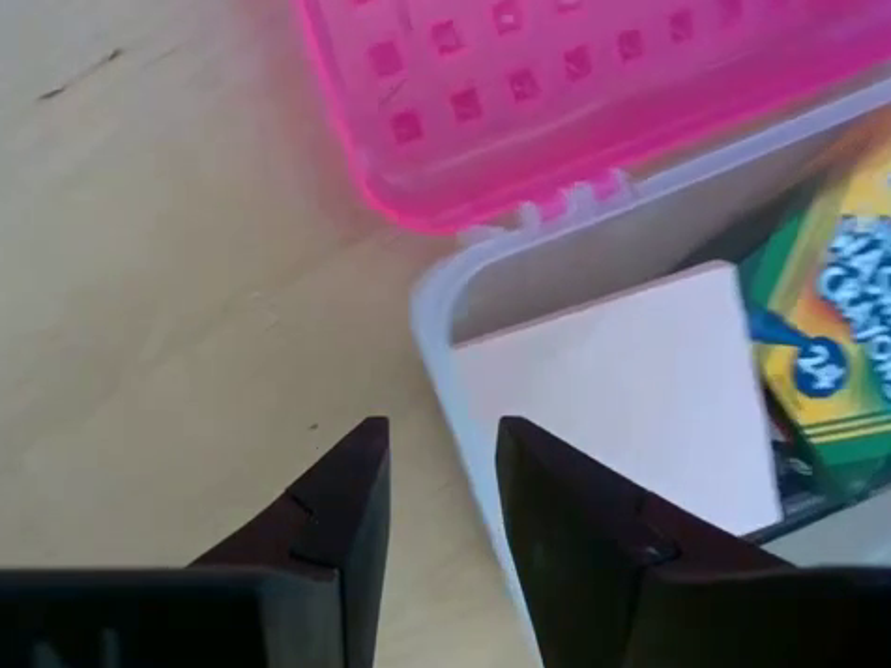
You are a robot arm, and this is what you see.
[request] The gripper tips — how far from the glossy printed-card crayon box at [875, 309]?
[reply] 126 mm in a straight line.
